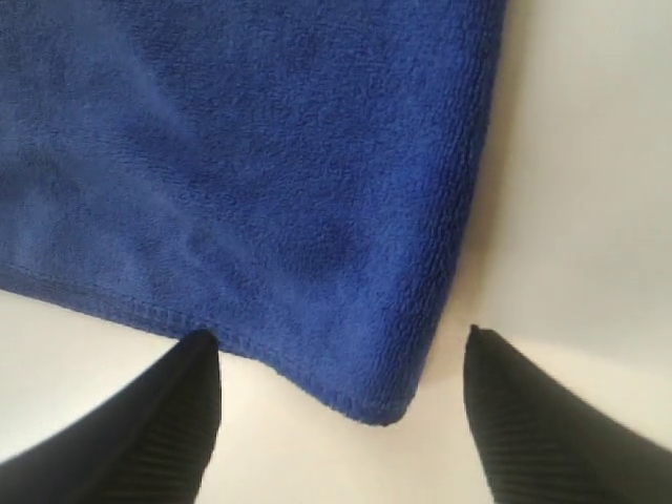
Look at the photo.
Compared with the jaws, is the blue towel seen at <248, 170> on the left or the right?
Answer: Left.
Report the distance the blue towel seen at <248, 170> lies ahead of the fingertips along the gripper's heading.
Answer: 5.3cm.
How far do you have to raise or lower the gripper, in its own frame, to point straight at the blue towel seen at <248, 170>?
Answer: 3.3cm up.
